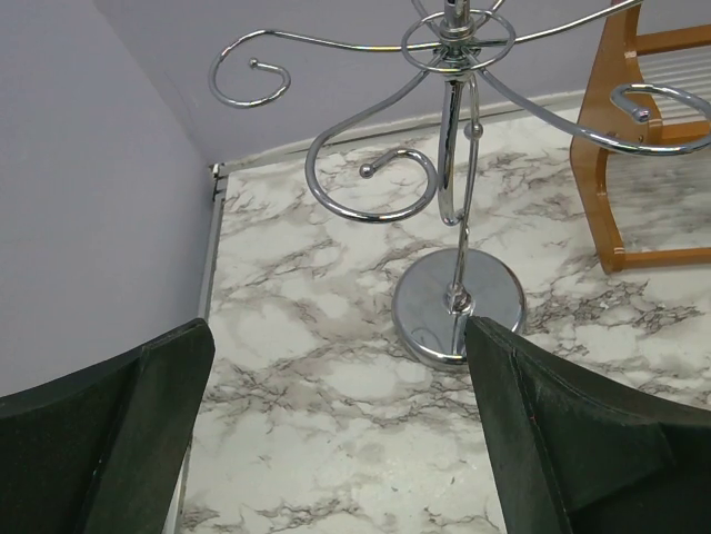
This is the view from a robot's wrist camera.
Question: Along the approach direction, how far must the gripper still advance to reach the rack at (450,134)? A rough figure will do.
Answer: Around 0.14 metres.

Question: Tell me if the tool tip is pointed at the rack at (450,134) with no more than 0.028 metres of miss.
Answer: No.

